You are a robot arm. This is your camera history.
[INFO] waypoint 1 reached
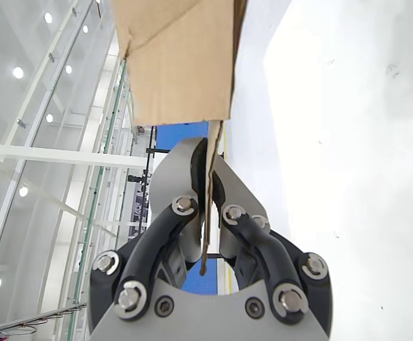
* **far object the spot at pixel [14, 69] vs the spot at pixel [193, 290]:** spot at pixel [14, 69]
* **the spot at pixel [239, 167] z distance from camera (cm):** 261
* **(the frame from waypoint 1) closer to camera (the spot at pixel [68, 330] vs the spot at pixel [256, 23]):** spot at pixel [256, 23]
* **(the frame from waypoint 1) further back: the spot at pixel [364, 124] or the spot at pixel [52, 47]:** spot at pixel [52, 47]
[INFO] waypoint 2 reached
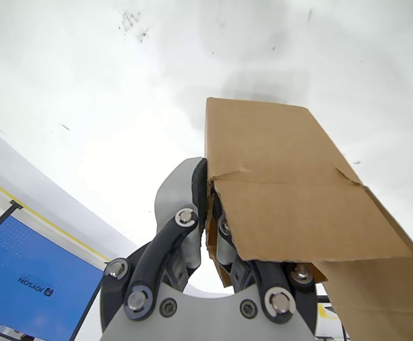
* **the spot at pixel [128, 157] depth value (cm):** 26
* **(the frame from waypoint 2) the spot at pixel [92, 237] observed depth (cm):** 211
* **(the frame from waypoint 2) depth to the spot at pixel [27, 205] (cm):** 196
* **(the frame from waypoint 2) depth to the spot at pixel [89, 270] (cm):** 242
